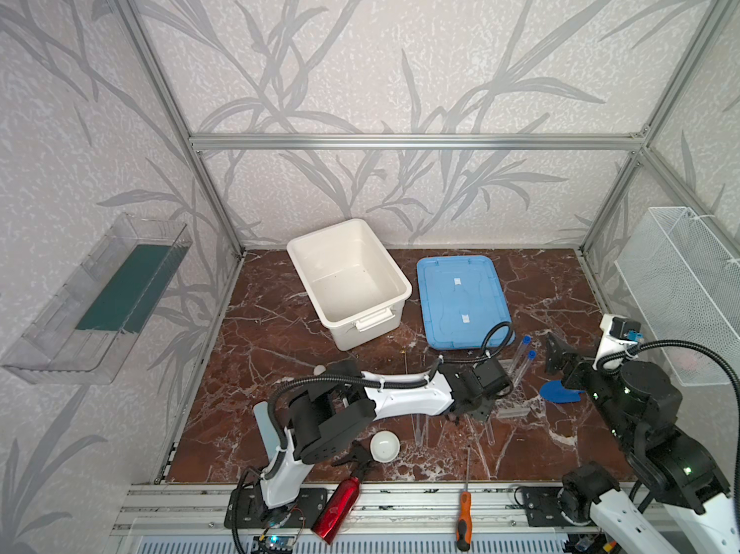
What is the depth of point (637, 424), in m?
0.488
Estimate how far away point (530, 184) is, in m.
1.099
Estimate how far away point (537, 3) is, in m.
0.757
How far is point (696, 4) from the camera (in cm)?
75.7
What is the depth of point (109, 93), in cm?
72.9
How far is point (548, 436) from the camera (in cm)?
85.2
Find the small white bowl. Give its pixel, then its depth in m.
(384, 445), 0.825 m
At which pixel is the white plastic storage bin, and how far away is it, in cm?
(360, 291), 111.8 cm
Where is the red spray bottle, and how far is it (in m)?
(334, 515), 0.708 m
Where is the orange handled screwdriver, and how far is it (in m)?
(464, 525), 0.713 m
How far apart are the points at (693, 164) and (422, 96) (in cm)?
65.0
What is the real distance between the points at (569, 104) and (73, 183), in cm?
107.6
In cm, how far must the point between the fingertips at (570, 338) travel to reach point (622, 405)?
20.0
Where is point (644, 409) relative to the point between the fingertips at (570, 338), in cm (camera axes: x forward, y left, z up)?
-21.2, 0.5, -6.0
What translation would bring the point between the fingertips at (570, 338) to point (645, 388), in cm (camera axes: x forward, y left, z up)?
-22.1, 1.0, -3.0
